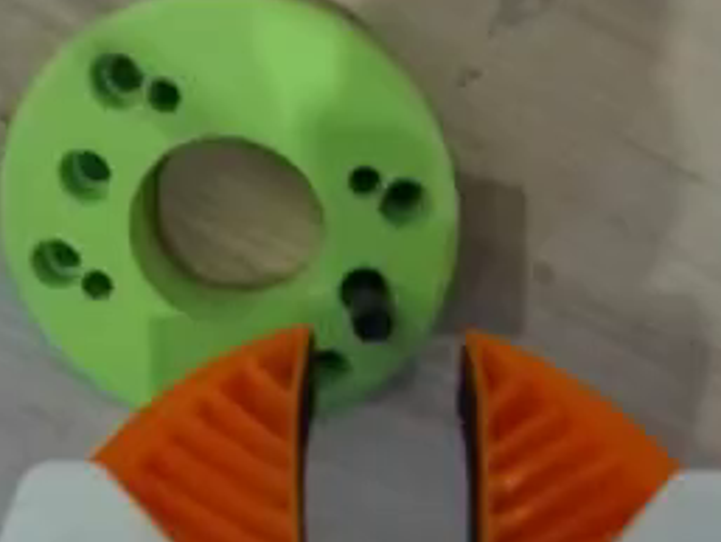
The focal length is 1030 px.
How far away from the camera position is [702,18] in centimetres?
20.3

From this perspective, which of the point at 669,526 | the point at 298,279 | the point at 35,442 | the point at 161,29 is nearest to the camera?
the point at 669,526

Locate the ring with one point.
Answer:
(130, 217)

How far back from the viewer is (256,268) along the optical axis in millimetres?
218

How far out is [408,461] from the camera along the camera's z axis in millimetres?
236

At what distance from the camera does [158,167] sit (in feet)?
0.674

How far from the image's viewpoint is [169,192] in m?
0.213

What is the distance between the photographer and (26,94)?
209 millimetres

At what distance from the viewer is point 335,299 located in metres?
0.201

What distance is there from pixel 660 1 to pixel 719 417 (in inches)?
3.68

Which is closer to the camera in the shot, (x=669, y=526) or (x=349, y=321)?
(x=669, y=526)

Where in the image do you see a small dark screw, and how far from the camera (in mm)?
(371, 299), 202 mm

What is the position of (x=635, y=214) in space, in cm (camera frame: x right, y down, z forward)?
(5.8, -1.2, 21.6)

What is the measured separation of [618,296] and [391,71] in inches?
2.89

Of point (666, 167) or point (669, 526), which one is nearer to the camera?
point (669, 526)

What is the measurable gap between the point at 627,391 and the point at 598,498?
0.074m

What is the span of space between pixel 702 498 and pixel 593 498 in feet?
0.063

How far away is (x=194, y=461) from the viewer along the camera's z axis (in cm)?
16.4

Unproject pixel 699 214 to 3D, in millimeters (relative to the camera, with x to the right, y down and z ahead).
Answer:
(71, -12, 216)
